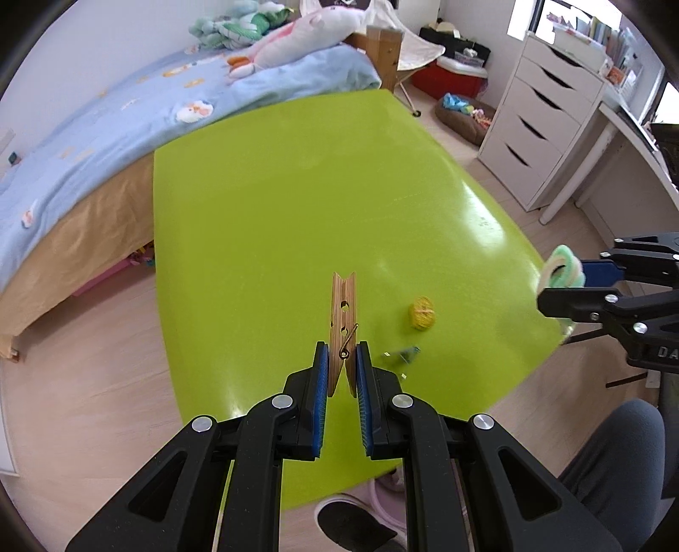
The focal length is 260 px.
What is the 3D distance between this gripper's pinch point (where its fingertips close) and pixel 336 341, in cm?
1.7

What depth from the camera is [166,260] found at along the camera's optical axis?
260 millimetres

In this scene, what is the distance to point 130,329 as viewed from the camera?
59.2 centimetres

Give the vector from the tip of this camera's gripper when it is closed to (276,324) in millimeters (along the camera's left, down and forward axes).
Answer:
(59, -2, 99)

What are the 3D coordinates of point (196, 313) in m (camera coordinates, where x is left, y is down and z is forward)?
(0.146, 0.025, 0.231)

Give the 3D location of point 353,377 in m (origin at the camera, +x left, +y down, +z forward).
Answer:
(-0.005, 0.040, 0.112)

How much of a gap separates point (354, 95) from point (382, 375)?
1.810ft

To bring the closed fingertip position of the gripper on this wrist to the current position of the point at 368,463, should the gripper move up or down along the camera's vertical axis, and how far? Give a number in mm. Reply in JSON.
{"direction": "down", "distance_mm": 109}

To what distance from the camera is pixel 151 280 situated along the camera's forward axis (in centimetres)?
66.6

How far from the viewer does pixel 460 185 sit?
330 mm

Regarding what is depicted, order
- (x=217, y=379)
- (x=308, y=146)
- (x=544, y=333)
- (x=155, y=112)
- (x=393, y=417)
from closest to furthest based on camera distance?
(x=393, y=417)
(x=217, y=379)
(x=544, y=333)
(x=308, y=146)
(x=155, y=112)

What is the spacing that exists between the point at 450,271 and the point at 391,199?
11.4 cm

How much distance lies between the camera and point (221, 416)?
0.625 ft

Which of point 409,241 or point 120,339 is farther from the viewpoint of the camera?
point 120,339

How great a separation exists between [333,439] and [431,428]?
0.152 meters

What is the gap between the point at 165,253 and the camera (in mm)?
264

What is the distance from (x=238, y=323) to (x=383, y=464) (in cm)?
17.9

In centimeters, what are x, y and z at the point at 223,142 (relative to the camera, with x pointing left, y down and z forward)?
(20.0, -24.3, 35.4)

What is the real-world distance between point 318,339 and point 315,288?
0.050 m

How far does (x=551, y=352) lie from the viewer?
22.1cm

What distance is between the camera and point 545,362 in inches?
23.54

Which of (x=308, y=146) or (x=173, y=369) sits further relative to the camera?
(x=308, y=146)

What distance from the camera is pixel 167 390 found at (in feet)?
1.752

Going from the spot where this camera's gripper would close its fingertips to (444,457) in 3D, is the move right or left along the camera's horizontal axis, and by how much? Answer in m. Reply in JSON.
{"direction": "right", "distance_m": 0.026}

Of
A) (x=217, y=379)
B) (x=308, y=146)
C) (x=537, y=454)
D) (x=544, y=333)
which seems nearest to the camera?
(x=217, y=379)

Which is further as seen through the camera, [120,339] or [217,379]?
[120,339]

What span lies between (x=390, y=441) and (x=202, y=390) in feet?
0.660
